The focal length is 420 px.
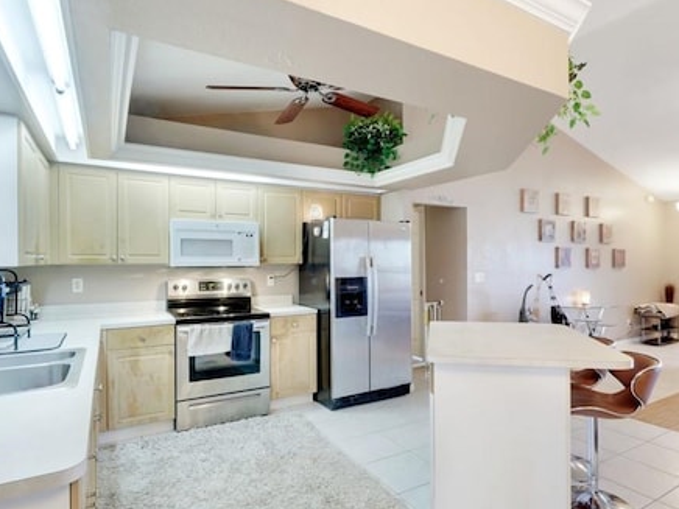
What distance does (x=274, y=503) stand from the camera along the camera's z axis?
2.34m

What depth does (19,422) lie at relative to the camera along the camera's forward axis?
1330 millimetres

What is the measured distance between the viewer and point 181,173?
370cm

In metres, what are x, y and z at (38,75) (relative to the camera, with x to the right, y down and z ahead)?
(-1.53, -0.91, 2.29)

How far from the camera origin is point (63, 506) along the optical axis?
3.42 ft

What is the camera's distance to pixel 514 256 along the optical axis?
558 centimetres

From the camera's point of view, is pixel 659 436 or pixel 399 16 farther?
pixel 659 436

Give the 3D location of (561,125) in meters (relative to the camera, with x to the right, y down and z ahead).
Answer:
(3.26, -1.88, 5.96)

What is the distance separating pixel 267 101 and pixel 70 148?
183 centimetres

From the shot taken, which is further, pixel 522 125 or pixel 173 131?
pixel 173 131

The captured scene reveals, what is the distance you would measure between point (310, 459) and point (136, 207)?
8.02 feet

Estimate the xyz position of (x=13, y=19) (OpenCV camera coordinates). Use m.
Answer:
(-1.29, -0.93, 1.80)

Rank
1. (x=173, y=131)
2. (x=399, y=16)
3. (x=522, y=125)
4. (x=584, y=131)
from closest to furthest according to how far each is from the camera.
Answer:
(x=399, y=16), (x=522, y=125), (x=173, y=131), (x=584, y=131)

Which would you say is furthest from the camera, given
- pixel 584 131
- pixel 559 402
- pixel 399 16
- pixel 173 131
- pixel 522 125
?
pixel 584 131

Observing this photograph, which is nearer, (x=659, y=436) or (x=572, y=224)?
(x=659, y=436)

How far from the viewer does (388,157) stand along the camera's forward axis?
375 centimetres

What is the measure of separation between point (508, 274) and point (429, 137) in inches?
95.7

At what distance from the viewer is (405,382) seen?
4.29 meters

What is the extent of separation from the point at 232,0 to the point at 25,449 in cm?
137

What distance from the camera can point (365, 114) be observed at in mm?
3222

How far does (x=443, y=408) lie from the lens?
6.81ft

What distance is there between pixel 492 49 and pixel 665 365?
18.8 ft

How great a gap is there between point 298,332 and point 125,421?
5.00ft
